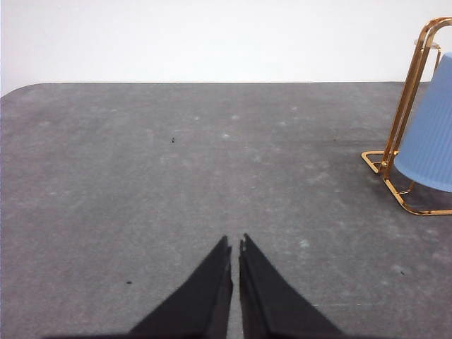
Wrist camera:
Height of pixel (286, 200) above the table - 0.000 m
